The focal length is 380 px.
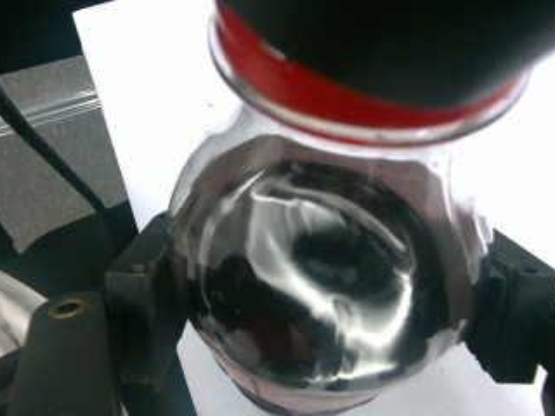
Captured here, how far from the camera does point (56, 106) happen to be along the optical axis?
112.9cm

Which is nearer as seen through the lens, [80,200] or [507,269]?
[507,269]

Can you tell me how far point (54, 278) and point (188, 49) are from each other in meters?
0.243

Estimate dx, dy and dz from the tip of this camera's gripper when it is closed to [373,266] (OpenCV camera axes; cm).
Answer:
(1.0, 0.5, -3.7)

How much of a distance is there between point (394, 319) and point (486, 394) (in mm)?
163

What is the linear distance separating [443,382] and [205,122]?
24.3 cm

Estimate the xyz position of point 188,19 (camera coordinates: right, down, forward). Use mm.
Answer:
(-92, -195, 388)

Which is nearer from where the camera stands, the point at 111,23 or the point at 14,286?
the point at 14,286

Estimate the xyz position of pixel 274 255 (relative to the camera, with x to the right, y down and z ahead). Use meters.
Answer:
(-0.001, 0.010, 0.076)

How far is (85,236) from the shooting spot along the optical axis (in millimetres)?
353

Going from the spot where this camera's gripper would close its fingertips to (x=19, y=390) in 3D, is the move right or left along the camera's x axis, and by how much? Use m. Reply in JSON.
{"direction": "left", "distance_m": 0.047}

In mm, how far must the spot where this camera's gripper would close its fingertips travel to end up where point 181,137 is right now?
213

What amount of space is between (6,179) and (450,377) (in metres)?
1.113

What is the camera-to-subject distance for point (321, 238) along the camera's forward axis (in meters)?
0.075

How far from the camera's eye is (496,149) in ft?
0.925

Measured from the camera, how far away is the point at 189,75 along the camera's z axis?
339 mm

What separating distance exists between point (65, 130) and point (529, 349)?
1.218 metres

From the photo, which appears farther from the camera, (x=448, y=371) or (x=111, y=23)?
(x=111, y=23)

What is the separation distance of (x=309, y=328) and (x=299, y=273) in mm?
12

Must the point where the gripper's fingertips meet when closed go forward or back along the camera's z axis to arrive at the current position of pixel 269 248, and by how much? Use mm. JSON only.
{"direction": "back", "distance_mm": 36}

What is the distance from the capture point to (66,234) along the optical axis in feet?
1.186

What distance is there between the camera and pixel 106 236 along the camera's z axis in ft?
1.143

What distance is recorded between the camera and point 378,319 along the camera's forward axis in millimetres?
76

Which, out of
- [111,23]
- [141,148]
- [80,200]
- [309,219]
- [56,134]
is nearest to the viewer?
[309,219]

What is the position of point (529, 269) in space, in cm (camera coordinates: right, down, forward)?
(5.6, 1.4, 8.3)

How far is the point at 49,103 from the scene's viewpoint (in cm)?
113.6

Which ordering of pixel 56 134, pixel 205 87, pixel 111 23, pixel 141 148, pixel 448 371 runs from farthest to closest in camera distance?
pixel 56 134
pixel 111 23
pixel 205 87
pixel 141 148
pixel 448 371
